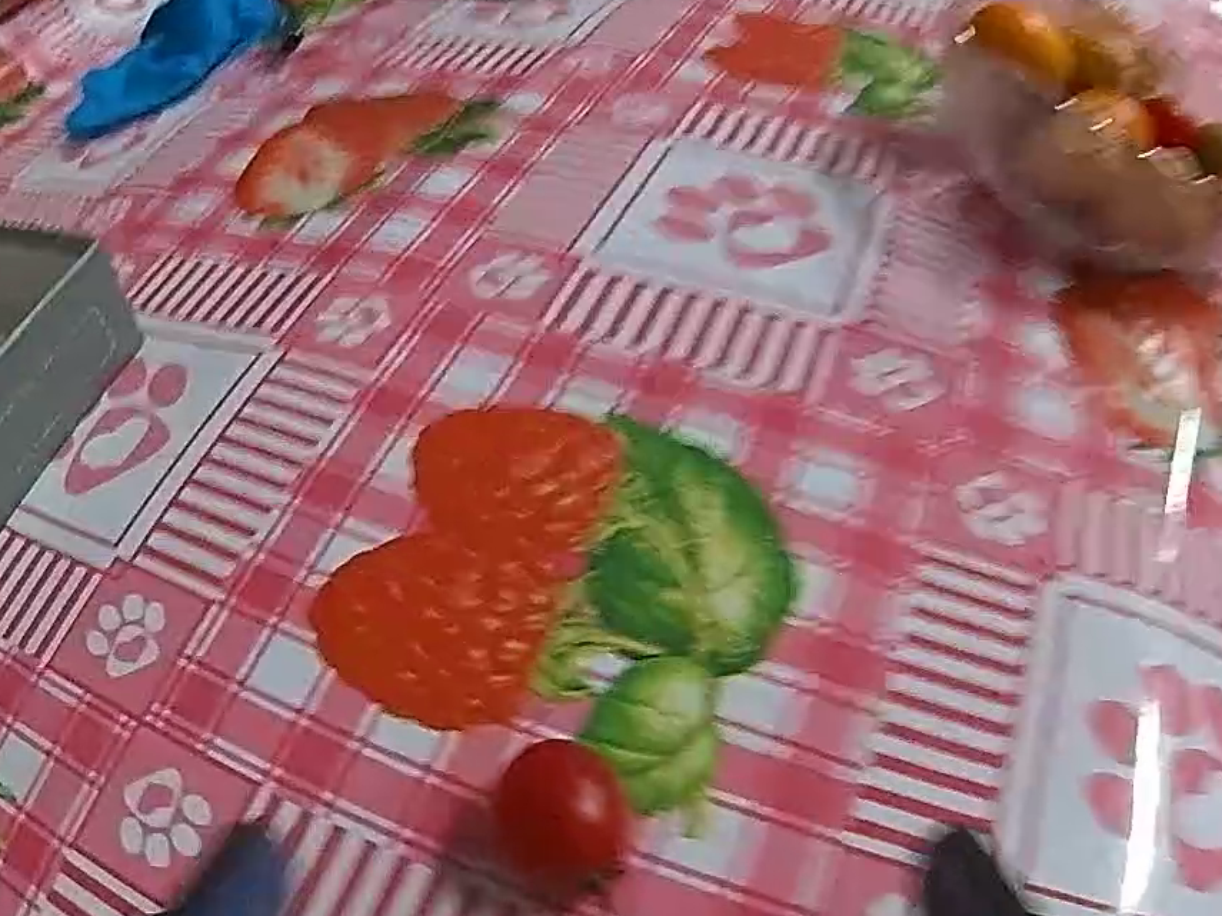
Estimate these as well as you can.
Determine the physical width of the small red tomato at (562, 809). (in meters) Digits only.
0.020
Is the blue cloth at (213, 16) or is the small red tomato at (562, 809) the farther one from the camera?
blue cloth
